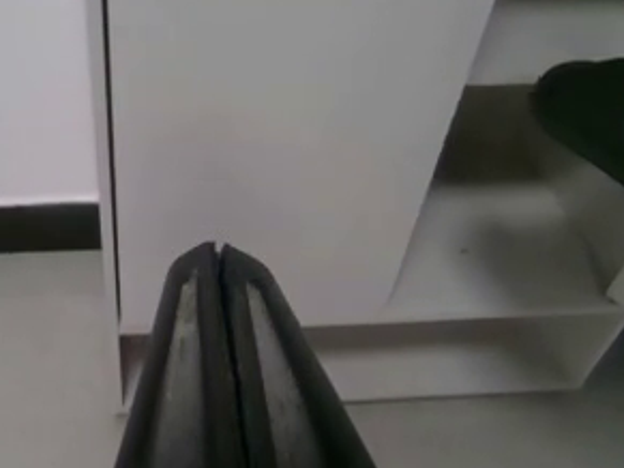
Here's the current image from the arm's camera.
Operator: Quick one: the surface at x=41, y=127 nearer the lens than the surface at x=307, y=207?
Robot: nope
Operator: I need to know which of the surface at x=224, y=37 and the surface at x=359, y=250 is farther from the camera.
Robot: the surface at x=359, y=250
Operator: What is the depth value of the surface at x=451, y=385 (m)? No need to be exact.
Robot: 0.87 meters
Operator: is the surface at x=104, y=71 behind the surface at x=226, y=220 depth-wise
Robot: nope
